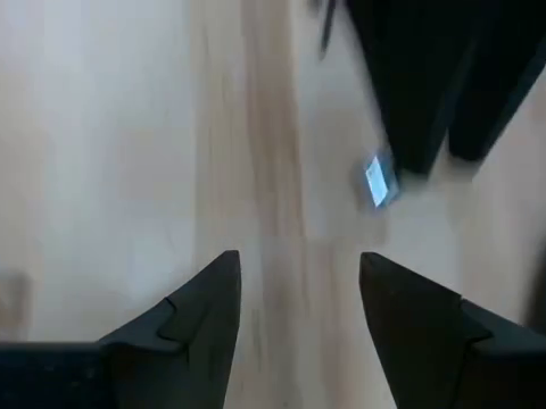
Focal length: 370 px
- Point x=211, y=367 is how far from the camera? Give it in metres. Digits only.
= 0.071
- Checking: how far is point x=435, y=63 from my camera right now? Give it in metres. Digits only.
= 0.105
- What is the distance between the camera and point x=93, y=295? Give it in metres. Digits only.
= 0.110
